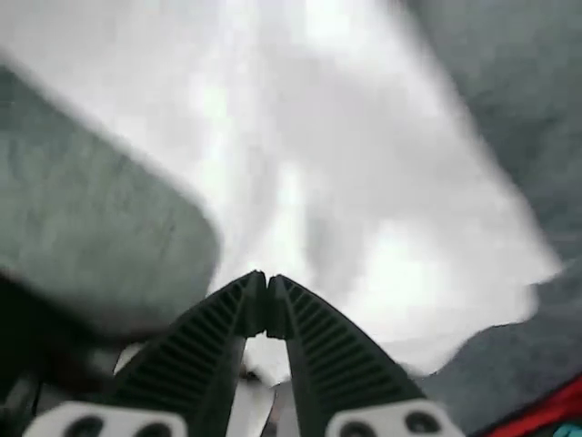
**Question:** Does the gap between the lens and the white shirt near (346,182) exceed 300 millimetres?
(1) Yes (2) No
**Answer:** 2

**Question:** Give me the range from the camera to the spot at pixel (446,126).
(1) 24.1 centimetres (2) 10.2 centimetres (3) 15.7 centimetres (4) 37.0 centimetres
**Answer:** 3

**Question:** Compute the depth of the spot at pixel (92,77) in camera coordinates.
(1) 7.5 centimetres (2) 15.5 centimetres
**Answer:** 2

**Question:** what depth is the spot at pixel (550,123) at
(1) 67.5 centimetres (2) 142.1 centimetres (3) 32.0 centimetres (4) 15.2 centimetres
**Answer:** 4

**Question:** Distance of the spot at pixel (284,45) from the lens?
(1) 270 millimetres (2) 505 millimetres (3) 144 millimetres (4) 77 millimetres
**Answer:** 3

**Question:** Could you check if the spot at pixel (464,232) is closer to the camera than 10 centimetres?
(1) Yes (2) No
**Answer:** 2

